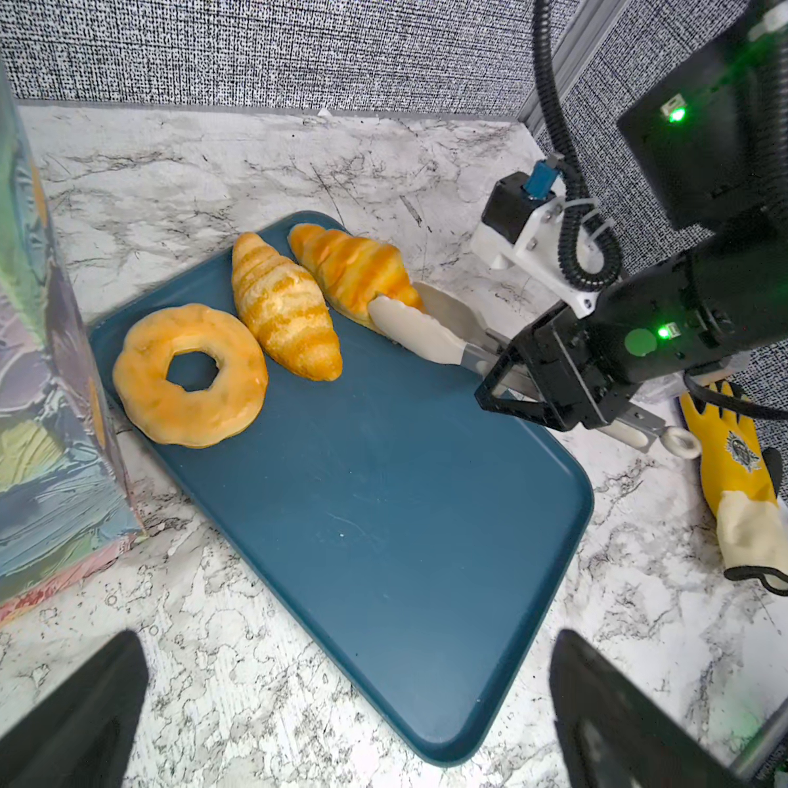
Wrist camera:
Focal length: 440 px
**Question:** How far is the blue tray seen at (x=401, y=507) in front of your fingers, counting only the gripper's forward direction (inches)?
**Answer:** The fingertips would draw level with the blue tray seen at (x=401, y=507) after a forward move of 8.3 in.

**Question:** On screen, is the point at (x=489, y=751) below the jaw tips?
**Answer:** Yes.

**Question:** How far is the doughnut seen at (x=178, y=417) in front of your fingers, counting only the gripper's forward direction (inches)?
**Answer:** The fingertips would draw level with the doughnut seen at (x=178, y=417) after a forward move of 7.8 in.

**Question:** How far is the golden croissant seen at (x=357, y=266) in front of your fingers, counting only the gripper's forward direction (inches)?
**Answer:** The fingertips would draw level with the golden croissant seen at (x=357, y=266) after a forward move of 12.5 in.

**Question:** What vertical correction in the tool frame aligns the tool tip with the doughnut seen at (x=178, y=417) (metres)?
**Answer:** For the arm to point straight at the doughnut seen at (x=178, y=417), its up/down shift in the gripper's frame is 0.052 m down.

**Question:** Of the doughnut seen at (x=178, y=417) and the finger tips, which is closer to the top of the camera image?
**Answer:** The doughnut seen at (x=178, y=417) is nearer the top of the camera image than the finger tips.

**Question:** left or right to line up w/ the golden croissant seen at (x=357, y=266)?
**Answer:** The lateral correction needed for the golden croissant seen at (x=357, y=266) is to the right.

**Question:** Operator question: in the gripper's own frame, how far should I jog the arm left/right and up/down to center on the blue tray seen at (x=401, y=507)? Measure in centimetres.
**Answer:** The sideways and vertical offset from the gripper's axis to the blue tray seen at (x=401, y=507) is 4.8 cm right and 13.3 cm down.

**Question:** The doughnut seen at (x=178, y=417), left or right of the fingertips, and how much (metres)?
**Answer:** In the left-right direction, the doughnut seen at (x=178, y=417) is displaced from the claw by 0.107 m left.

